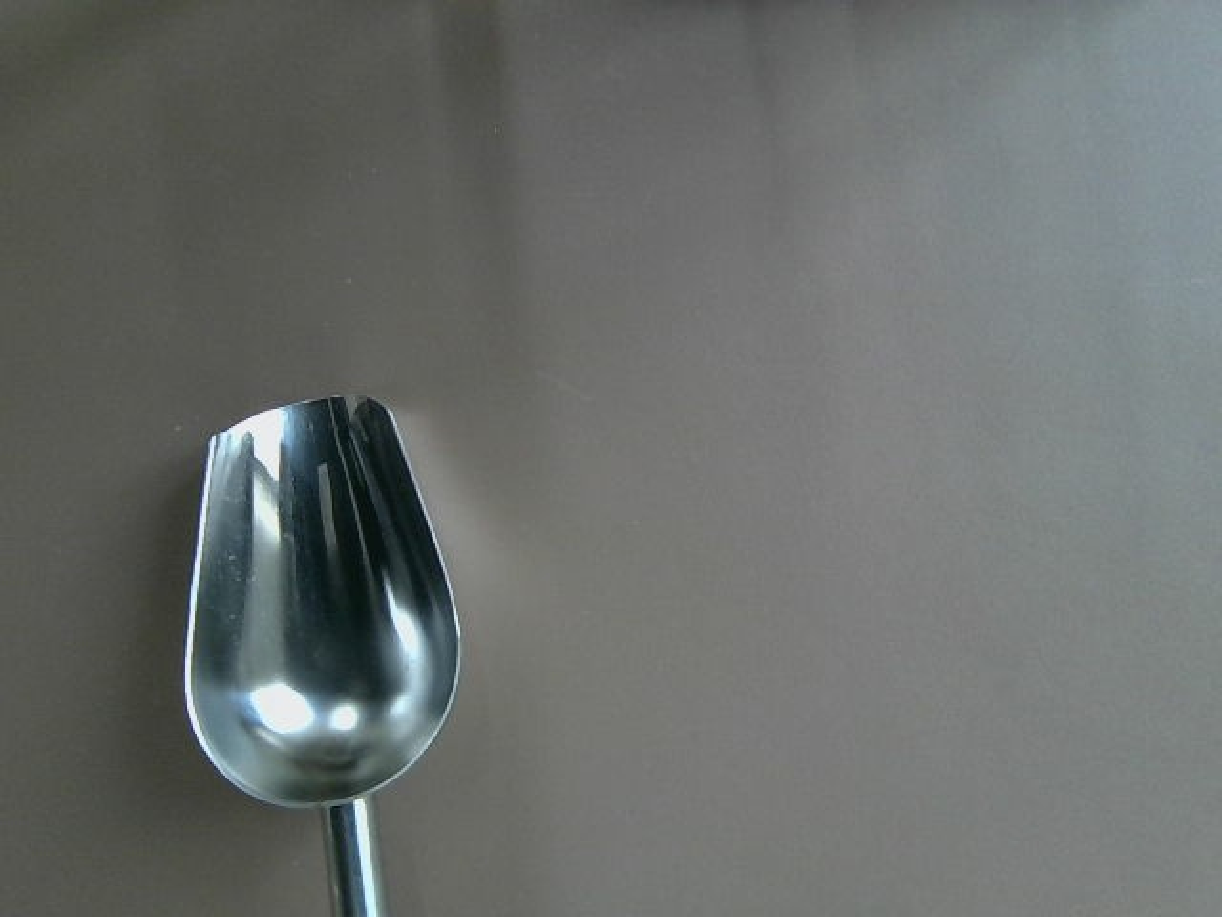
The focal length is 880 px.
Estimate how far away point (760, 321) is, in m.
0.343
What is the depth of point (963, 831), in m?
0.334
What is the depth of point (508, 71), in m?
0.349
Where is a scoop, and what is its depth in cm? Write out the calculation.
Position in the image: (325, 625)
Opposite edges: (188, 642), (456, 666)
Size in pixels = sqrt((456 - 188)^2 + (666 - 642)^2) = 269 px
True size ≈ 9.4 cm
Distance = focal length * true size / size in pixels = 880 * 9.4 / 269 = 30.8 cm
